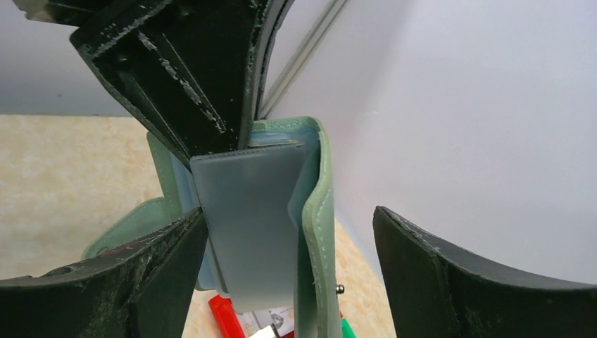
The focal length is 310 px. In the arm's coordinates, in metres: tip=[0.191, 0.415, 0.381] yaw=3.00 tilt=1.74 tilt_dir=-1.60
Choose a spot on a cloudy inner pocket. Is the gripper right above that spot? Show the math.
Cloudy inner pocket: at (246, 225)
Going straight down, the gripper lands: below the image
Error right in the image ≈ -0.015 m
Error up in the image ≈ -0.006 m (measured in the arm's xy plane; from this camera angle, the point appears above the landing spot)
Image right, in the arm's axes = (cos(yaw), sin(yaw)) = (cos(3.00), sin(3.00)) = (-0.990, 0.141)
Image up, in the arm's axes = (-sin(yaw), cos(yaw)) = (-0.141, -0.990)
Move = error right × image right + error up × image up = -0.015 × (-0.990, 0.141) + (-0.006) × (-0.141, -0.990) = (0.016, 0.004) m
New position = tip + move = (0.191, 0.415) + (0.016, 0.004) = (0.207, 0.419) m
Length of the move = √(0.016² + 0.004²) = 0.016 m
Lined up (within 0.02 m)? 0.016 < 0.02, so yes
